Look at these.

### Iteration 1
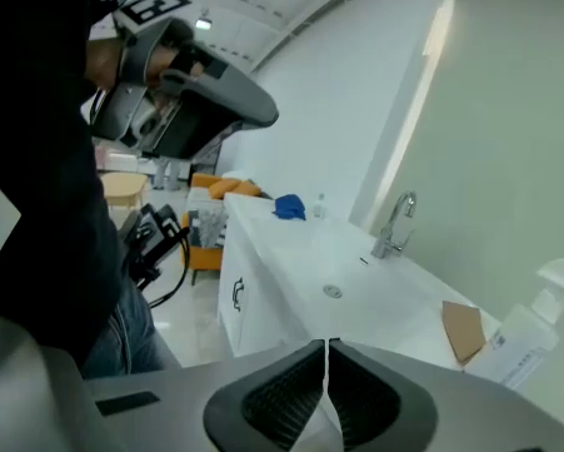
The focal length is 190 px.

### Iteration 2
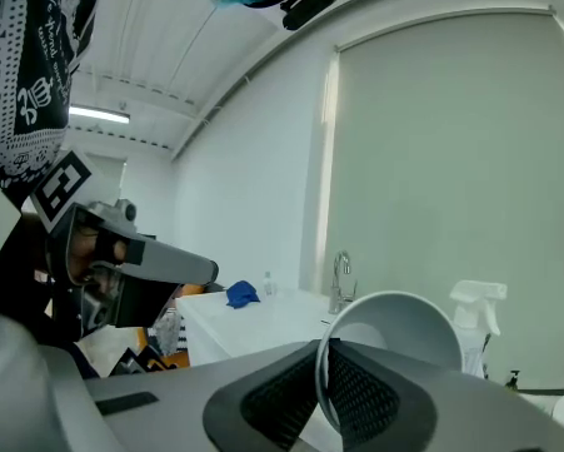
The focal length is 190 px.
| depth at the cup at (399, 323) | 10.0 centimeters |
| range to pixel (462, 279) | 50.5 centimeters |
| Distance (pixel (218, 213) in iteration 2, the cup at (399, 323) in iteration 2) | 183.2 centimeters |
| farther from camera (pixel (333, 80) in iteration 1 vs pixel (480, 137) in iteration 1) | pixel (333, 80) in iteration 1 |
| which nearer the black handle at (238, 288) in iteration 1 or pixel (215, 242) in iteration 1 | the black handle at (238, 288) in iteration 1 |
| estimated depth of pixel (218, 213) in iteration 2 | 179.1 centimeters |
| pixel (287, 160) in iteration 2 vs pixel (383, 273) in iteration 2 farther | pixel (287, 160) in iteration 2 |
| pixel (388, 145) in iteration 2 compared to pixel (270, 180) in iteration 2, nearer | pixel (388, 145) in iteration 2 |
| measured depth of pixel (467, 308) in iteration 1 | 31.3 centimeters |
